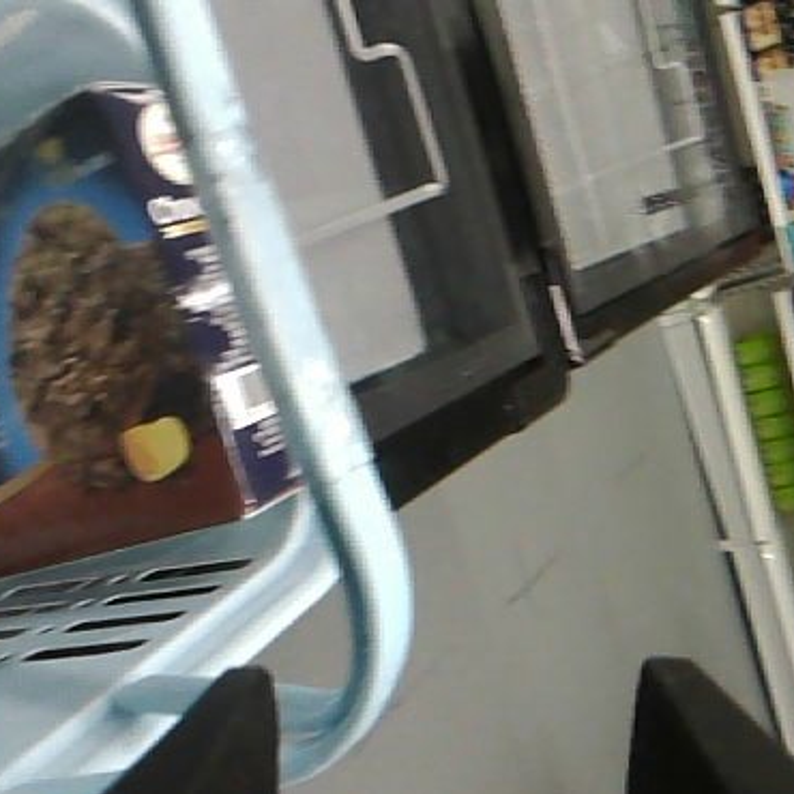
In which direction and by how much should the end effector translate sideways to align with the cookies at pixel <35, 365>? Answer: 120 millimeters to the left.
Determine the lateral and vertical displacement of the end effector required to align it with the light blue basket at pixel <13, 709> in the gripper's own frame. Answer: 105 millimeters to the left, 75 millimeters down.
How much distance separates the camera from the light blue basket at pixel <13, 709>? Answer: 253 millimeters.
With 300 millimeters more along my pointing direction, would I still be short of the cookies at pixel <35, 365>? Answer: No.
